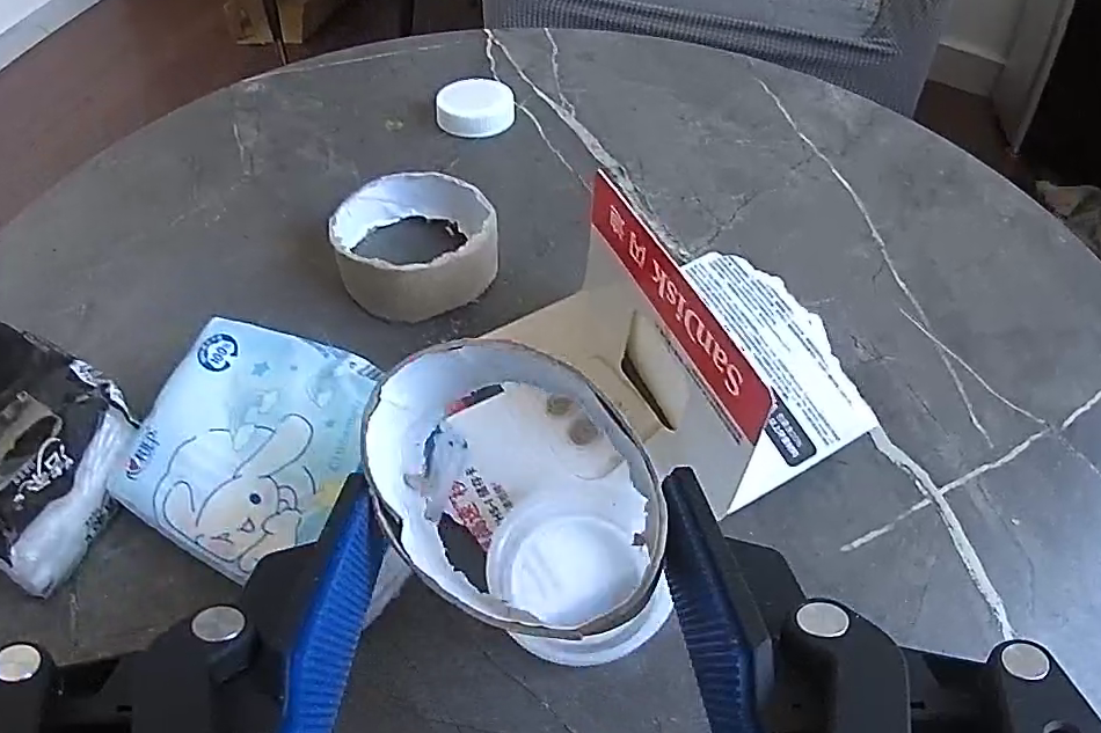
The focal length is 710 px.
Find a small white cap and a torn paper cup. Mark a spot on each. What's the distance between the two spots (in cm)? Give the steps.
Small white cap: pixel (472, 107), depth ~ 26.7 cm
Torn paper cup: pixel (394, 290), depth ~ 19.5 cm
Offset in the image plane ~ 7.3 cm
Depth offset = 26.7 - 19.5 = 7.2 cm
Straight-line distance = sqrt(offset in the image plane**2 + depth offset**2) = sqrt(7.3**2 + 7.2**2) = 10.3 cm
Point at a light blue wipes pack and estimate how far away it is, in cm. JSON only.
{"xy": [246, 452], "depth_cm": 14.9}
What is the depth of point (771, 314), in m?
0.189
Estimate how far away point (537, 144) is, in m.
0.265
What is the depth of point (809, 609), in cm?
7.5
